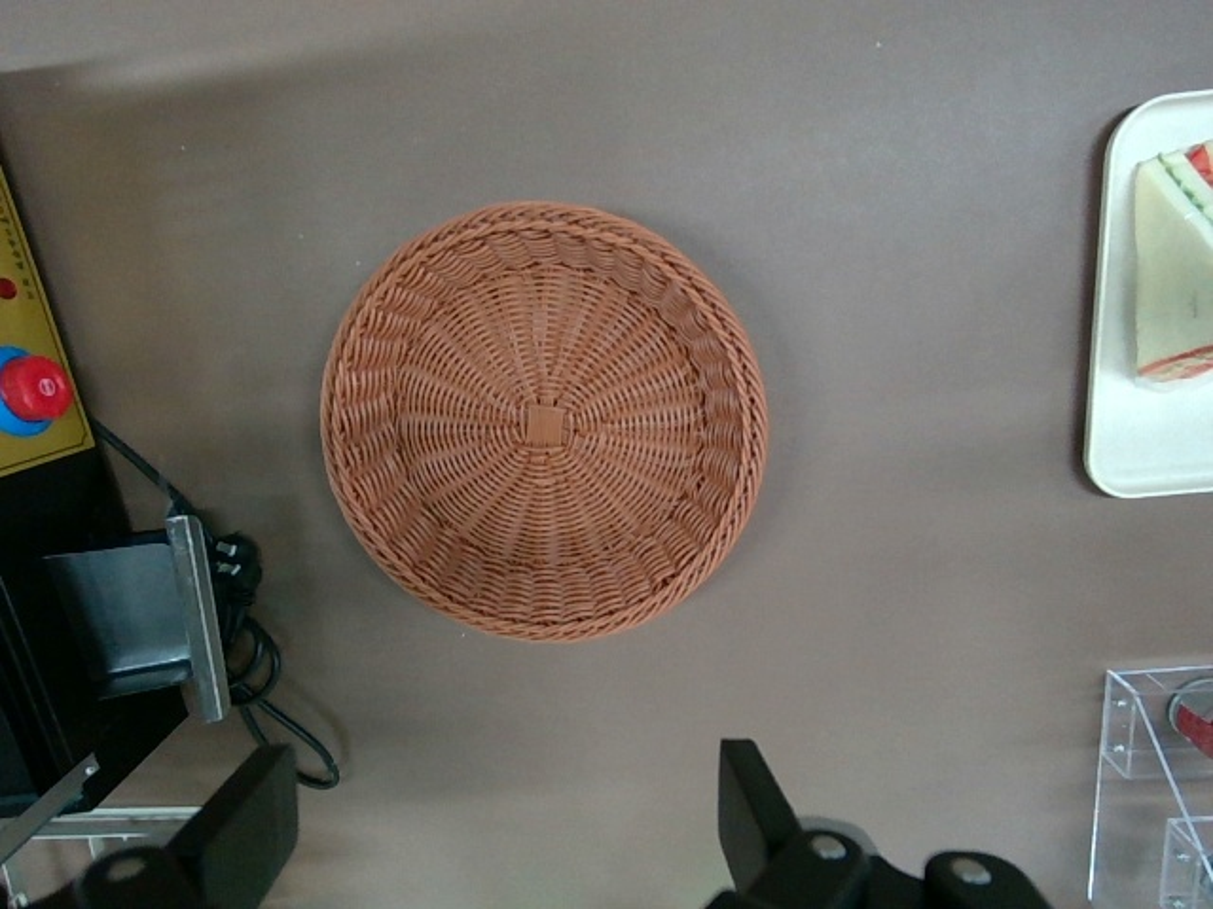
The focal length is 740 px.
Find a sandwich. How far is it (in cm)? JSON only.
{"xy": [1174, 273], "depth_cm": 46.4}
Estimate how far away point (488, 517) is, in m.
0.537
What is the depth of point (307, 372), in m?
0.530
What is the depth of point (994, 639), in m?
0.564
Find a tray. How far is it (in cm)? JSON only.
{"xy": [1138, 444], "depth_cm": 52.0}
